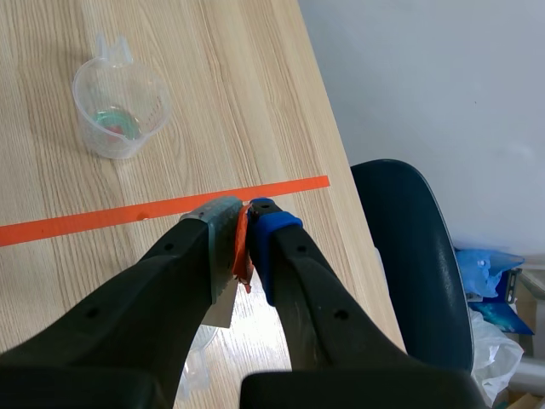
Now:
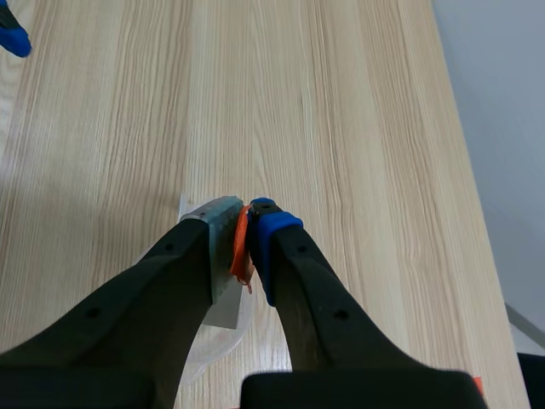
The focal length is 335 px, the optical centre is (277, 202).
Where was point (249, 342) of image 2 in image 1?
[170, 158]
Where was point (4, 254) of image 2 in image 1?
out of view
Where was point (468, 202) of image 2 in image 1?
[313, 66]
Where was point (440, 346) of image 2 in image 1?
[303, 158]
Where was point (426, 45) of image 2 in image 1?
out of view
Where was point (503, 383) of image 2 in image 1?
[344, 179]
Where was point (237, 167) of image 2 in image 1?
[132, 33]
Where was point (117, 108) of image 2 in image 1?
out of view
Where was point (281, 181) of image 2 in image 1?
[171, 45]
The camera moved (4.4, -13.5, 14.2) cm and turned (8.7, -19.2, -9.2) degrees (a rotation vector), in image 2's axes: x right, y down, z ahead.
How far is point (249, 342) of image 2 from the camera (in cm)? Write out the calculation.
In image 1: (170, 158)
Lens distortion: small
With the camera's turn undone = (170, 158) rotated by (-8.7, 19.2, 9.2) degrees = (290, 203)
Disparity in y = 203 - 342 = -139 px
Pixels from centre = 203 - 202 = 1 px
Depth = (focal length · move down - pixels from centre · move ahead) / disparity = (335 · (-13.5) - 1 · 14.2) / (-139) = (-4522.5 - 14.2) / (-139) = -4536.7 / (-139) = 32.6 cm
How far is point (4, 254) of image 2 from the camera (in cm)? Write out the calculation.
In image 1: out of view, so can't triangulate
Depth by eye ≈ 28.8 cm
